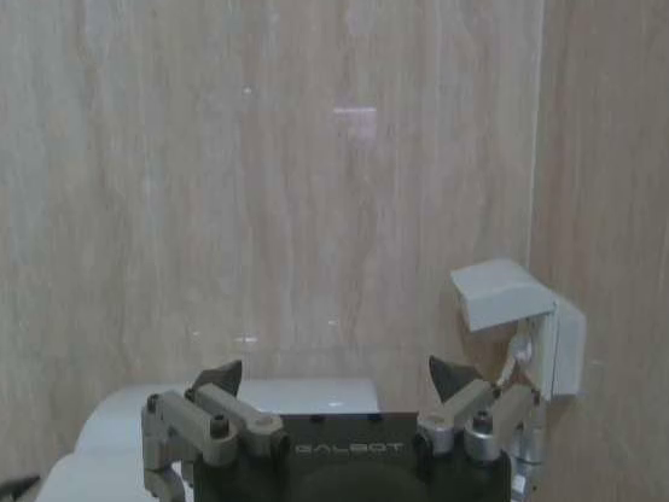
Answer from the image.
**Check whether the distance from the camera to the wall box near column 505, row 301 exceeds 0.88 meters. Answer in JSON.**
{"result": false}

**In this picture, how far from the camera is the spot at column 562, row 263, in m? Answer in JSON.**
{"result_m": 0.574}

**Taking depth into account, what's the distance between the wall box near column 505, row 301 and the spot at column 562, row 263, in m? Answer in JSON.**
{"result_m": 0.120}

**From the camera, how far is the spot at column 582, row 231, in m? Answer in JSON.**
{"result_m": 0.530}

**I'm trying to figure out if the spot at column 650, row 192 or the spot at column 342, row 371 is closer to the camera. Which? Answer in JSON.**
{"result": "spot at column 650, row 192"}

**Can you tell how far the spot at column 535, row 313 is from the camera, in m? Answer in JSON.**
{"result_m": 0.523}

